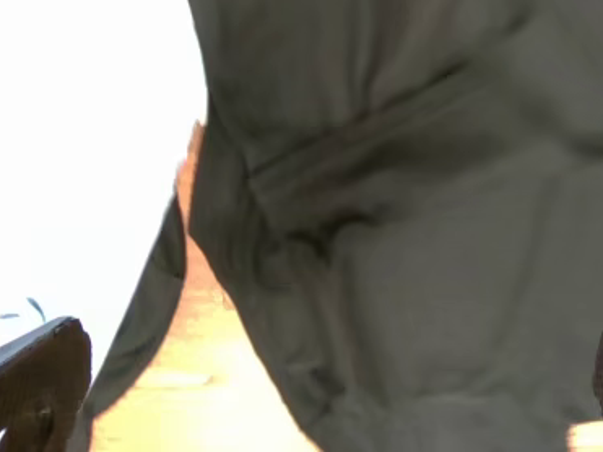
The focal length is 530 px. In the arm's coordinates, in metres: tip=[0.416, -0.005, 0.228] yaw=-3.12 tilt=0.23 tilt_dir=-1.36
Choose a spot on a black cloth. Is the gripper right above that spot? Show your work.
Black cloth: pixel (532, 140)
Spot straight below the gripper: (360, 128)
Offset right in the image ≈ 0.104 m
Offset up in the image ≈ -0.005 m
Image right, in the arm's axes = (cos(yaw), sin(yaw)) = (cos(-3.12), sin(-3.12)) = (-1.000, -0.022)
Image up, in the arm's axes = (-sin(yaw), cos(yaw)) = (0.022, -1.000)
Move = offset right · image right + offset up · image up = 0.104 · (-1.000, -0.022) + (-0.005) · (0.022, -1.000) = (-0.104, 0.003) m
New position = tip + move = (0.416, -0.005) + (-0.104, 0.003) = (0.312, -0.002) m
Distance to move = √((-0.104)² + 0.003²) = 0.104 m
Lined up (within 0.02 m)? 0.104 ≥ 0.02, so no
